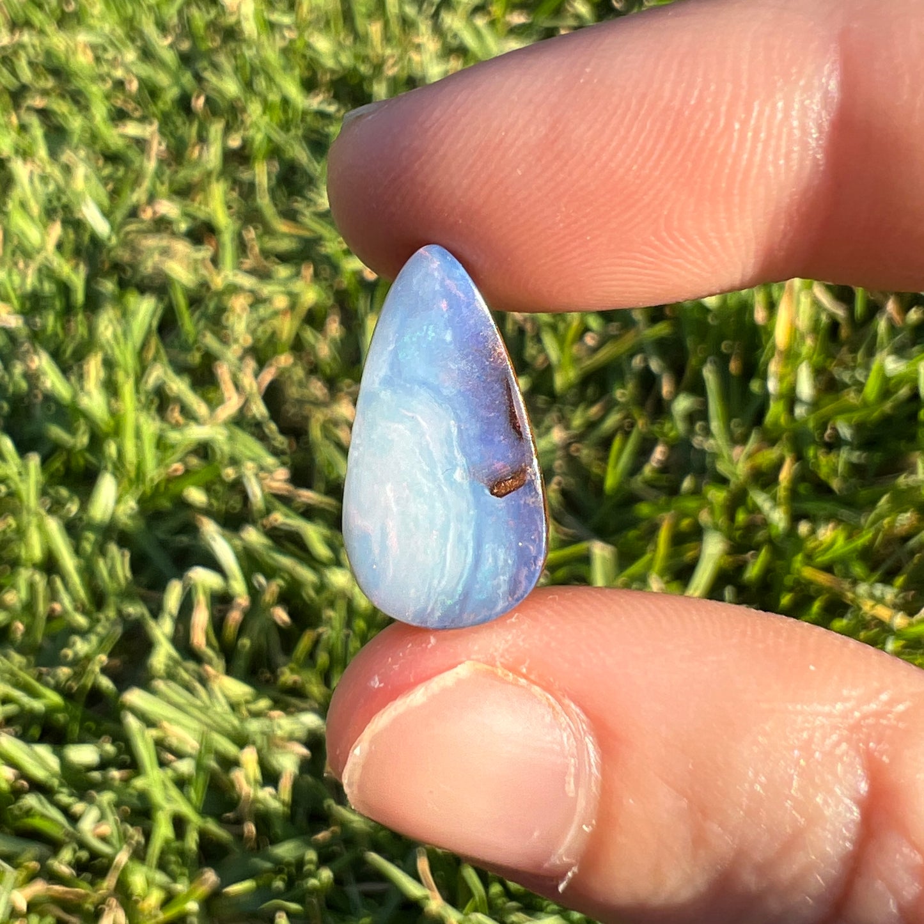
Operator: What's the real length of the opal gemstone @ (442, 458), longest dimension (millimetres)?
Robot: approximately 21 mm
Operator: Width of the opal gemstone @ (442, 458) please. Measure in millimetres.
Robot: approximately 10 mm
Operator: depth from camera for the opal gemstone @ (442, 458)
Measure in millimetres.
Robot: approximately 85 mm
